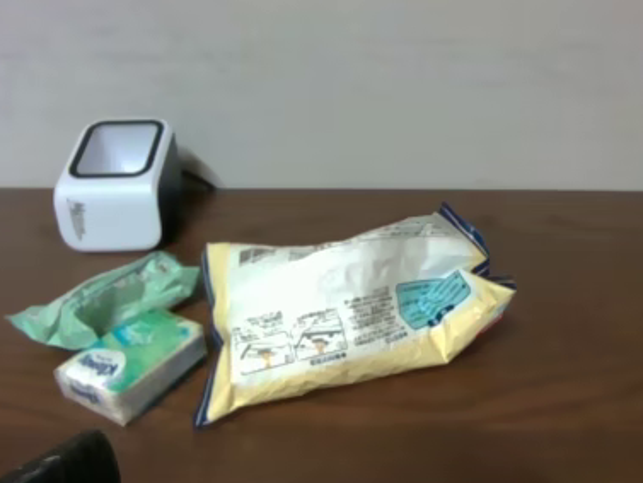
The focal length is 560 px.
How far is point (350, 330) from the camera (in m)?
0.33
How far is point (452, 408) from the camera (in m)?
0.33
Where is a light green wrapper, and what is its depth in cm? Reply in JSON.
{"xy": [145, 285], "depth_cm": 39.3}
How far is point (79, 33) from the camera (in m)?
0.53
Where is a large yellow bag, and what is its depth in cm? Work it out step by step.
Pixel: (357, 309)
Edges: (214, 332), (488, 262)
Span in pixels = sqrt((488 - 214)**2 + (332 - 262)**2) = 283 px
Real span ~ 17.9 cm
Depth = focal length * real span / span in pixels = 560 * 17.9 / 283 = 35.4 cm
